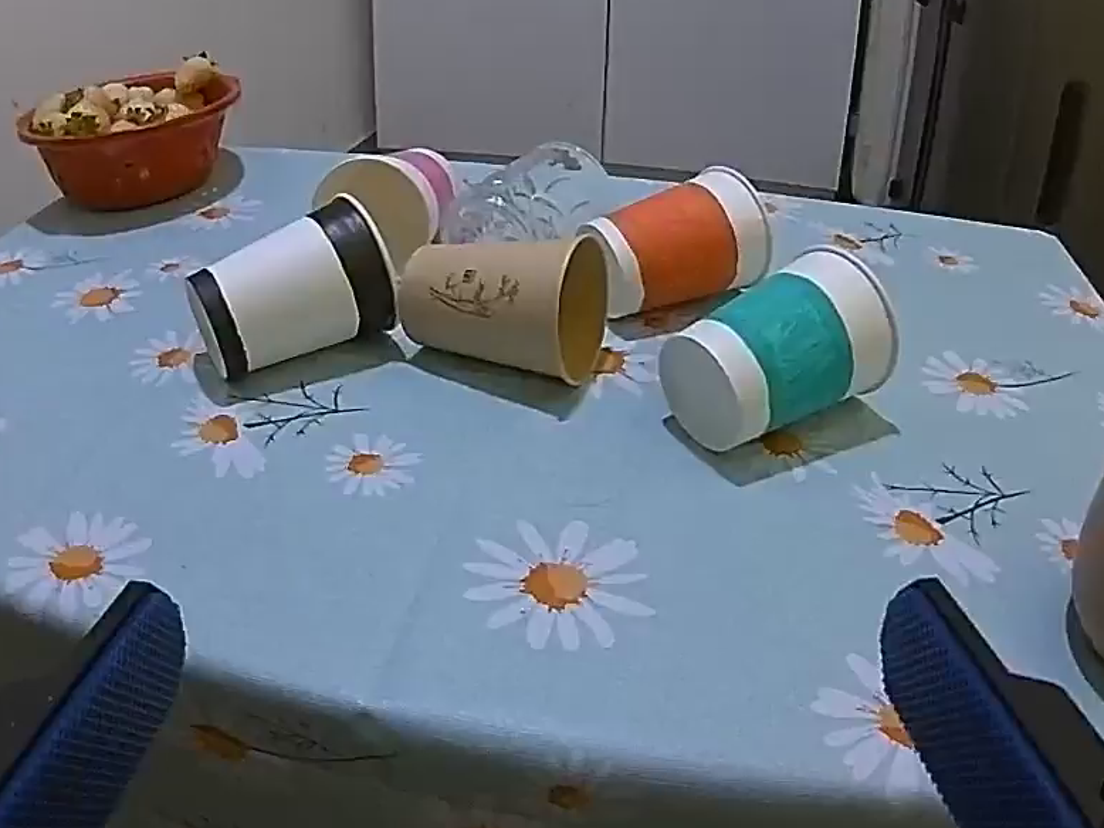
**With the gripper opened to 10 cm, will the teal-banded paper cup fit between the fingers? True or false?**
True

**How far is the teal-banded paper cup from where the picture was taken? Use cm.**
35.2

**what depth is the light blue daisy cloth at
Use cm.**
26.2

**Work out how far the teal-banded paper cup at column 808, row 341 is from the light blue daisy cloth at column 532, row 695. Use cm.**
18.5

